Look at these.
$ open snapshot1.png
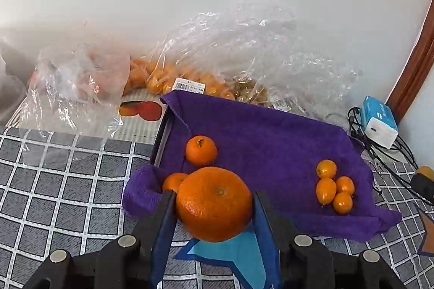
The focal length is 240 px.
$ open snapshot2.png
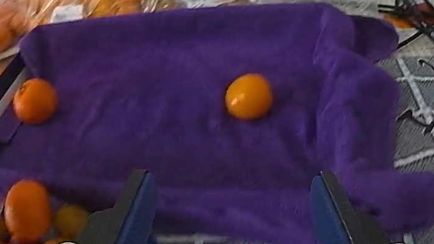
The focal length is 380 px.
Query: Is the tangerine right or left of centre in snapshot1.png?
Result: Right.
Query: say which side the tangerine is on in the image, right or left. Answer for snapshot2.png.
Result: Left.
